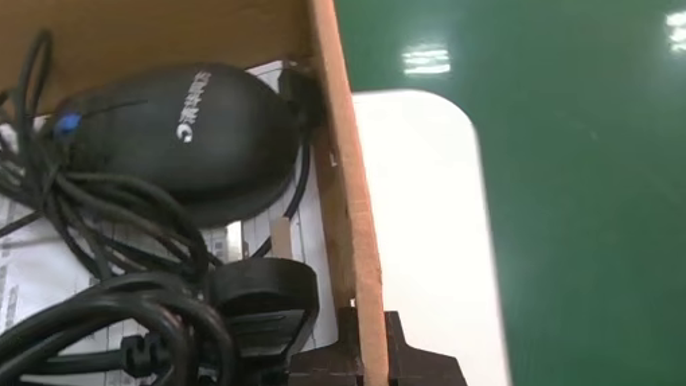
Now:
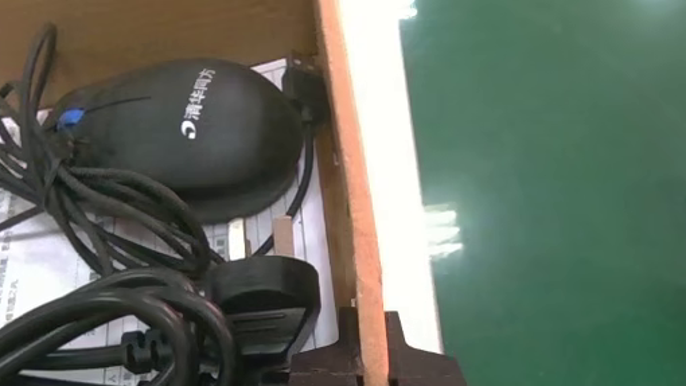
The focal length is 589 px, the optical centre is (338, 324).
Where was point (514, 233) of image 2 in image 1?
[554, 333]
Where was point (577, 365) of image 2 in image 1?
out of view
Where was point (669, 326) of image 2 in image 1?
out of view
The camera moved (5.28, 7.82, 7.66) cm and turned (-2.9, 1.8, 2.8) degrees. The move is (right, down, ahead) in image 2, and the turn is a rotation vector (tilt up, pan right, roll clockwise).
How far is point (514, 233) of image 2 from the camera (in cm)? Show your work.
Same point in image 1: (554, 333)
Lens distortion: small
With the camera's turn undone = (554, 333) rotated by (2.9, -1.8, -2.8) degrees = (533, 293)
Disparity in y = 293 - 233 = 60 px
Pixels from centre = 293 - 324 = -31 px
Depth = (focal length × move down - pixels from centre × move ahead) / disparity = (589 × 7.82 - (-31) × 7.66) / 60 = (4605.98 - (-237.46)) / 60 = 4843.44 / 60 = 80.7 cm
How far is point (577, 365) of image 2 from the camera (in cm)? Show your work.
Same point in image 1: out of view, so can't triangulate
Depth by eye ≈ 74.4 cm
